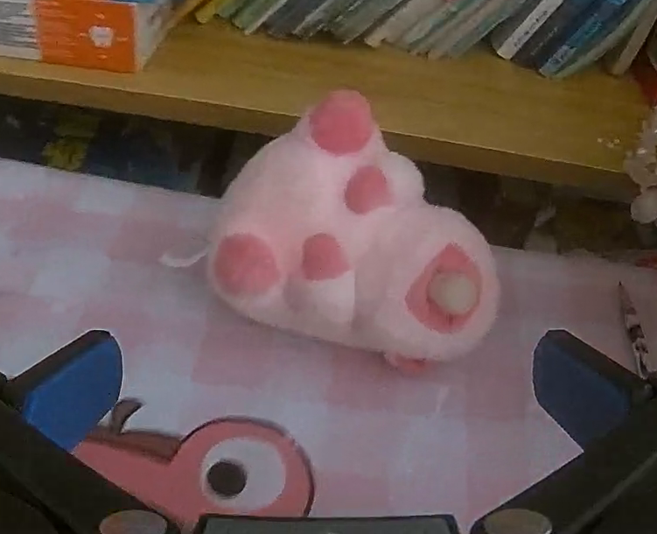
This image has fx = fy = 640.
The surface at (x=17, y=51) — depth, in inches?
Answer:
12 in.
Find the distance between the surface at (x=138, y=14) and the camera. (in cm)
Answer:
28 cm.
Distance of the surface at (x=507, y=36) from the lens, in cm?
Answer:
34 cm.
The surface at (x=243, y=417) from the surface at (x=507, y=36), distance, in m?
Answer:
0.24 m.
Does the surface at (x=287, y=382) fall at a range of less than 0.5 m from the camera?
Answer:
Yes.
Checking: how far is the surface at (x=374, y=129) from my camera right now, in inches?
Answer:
9 in.
